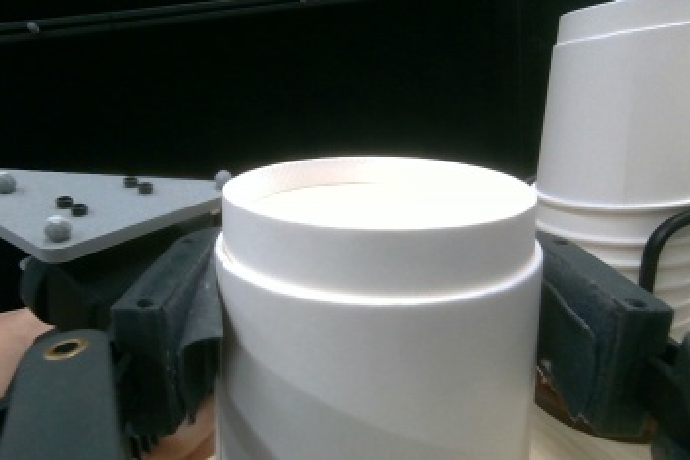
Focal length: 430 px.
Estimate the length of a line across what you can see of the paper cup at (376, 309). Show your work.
Actual span: about 5.5 cm
Edges: (226, 309), (538, 309)
Apparent span = 538 - 226 = 312 px
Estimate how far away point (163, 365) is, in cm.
6.5
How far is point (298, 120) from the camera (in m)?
1.23
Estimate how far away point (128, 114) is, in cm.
104.9
